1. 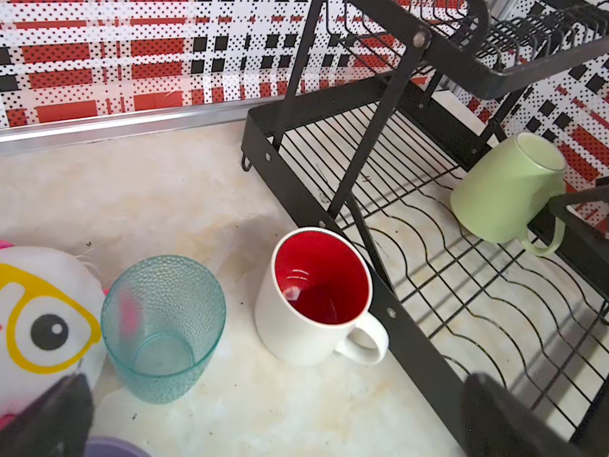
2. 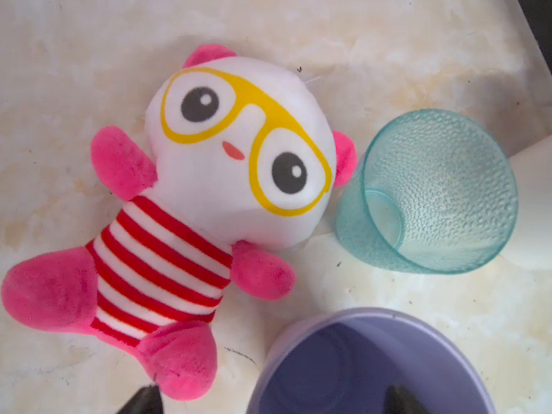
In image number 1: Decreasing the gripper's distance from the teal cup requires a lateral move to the left.
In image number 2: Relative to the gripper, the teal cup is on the right.
